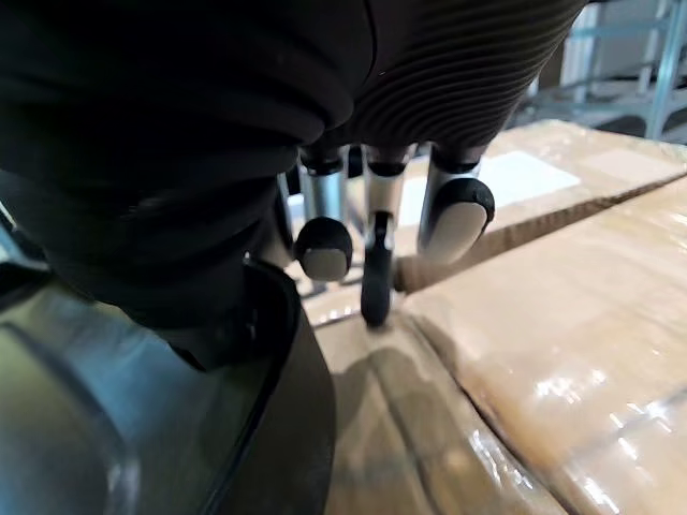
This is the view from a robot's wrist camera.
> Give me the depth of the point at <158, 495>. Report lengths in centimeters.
10.4
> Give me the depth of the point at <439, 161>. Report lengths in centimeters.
9.6
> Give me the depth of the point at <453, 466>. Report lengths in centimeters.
10.4
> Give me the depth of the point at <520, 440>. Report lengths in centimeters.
10.5
